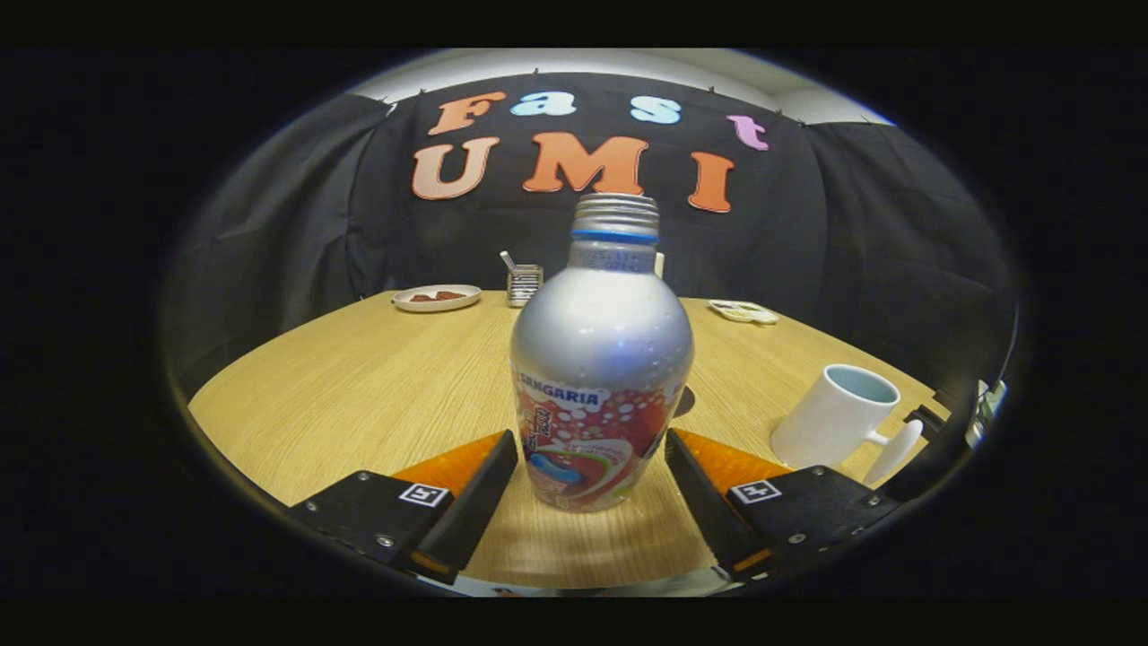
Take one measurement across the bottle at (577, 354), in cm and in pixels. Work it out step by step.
Actual size ≈ 6.9 cm
Edges: (510, 364), (692, 339)
Size in pixels = √((692 − 510)² + (364 − 339)²) = 184 px
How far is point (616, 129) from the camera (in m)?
0.681
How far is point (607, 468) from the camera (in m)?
0.120
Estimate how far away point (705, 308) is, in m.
0.668
